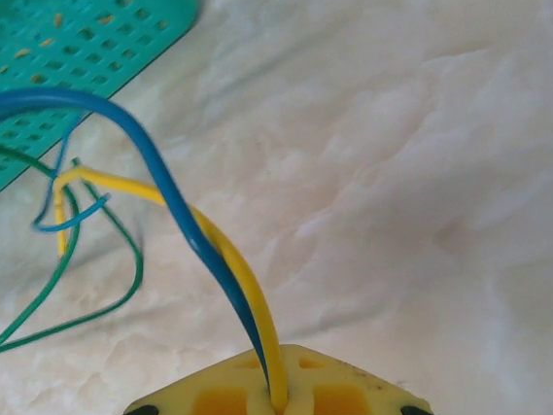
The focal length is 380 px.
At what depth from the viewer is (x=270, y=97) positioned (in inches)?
6.92

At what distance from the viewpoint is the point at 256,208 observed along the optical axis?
0.17 metres

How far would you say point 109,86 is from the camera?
0.20 m

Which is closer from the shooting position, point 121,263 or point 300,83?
point 300,83

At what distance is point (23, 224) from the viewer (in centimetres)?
23.5

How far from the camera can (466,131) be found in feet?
0.46

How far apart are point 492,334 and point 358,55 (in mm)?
119

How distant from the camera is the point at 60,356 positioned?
0.681 feet

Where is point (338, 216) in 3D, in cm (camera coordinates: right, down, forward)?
(2.5, 0.4, 15.5)

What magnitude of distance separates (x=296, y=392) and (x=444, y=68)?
5.19 inches

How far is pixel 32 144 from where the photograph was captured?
0.21 meters

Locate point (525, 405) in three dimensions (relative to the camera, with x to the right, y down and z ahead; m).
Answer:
(0.081, 0.065, 0.121)

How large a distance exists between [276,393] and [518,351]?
10.0cm

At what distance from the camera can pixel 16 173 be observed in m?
0.23

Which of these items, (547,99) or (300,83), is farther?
(300,83)

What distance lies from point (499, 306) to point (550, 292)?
0.63 inches

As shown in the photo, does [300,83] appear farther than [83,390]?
No

